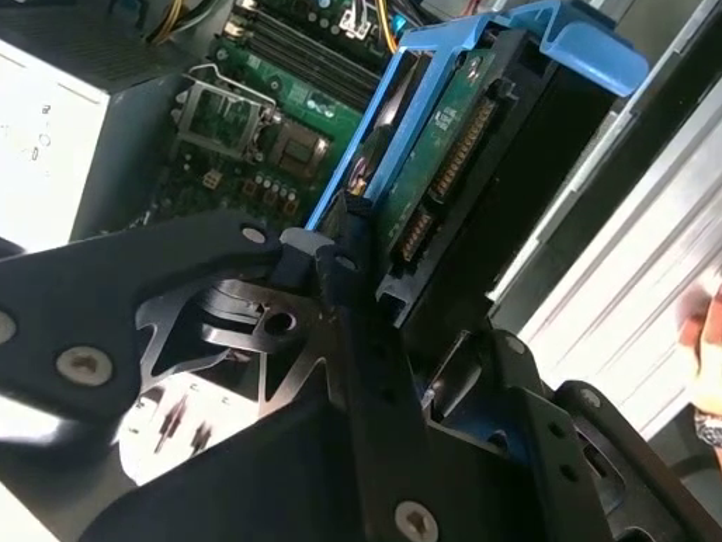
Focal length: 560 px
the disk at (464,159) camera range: 114 mm.
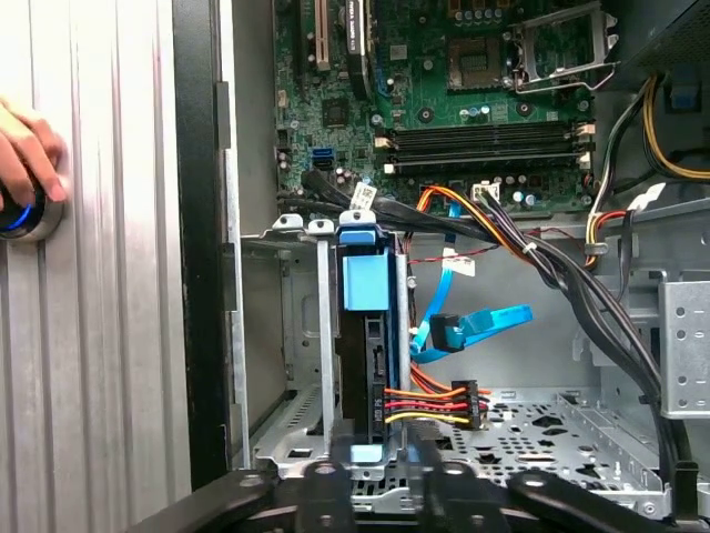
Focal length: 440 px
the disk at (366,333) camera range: 216 mm.
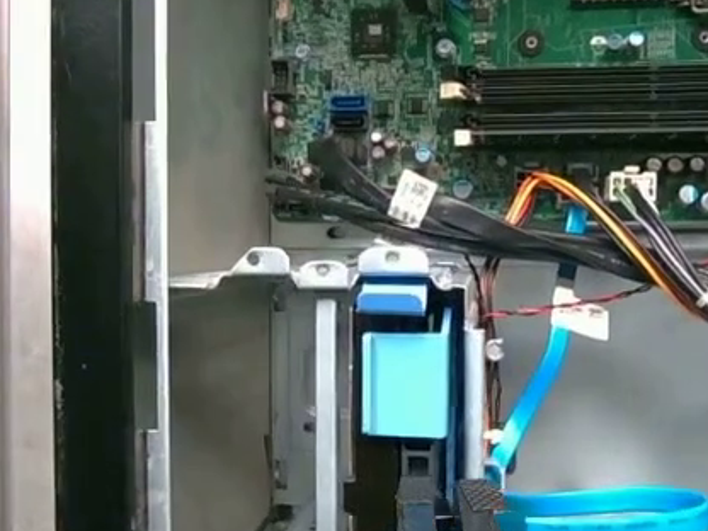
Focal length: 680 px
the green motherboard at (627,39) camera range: 286 mm.
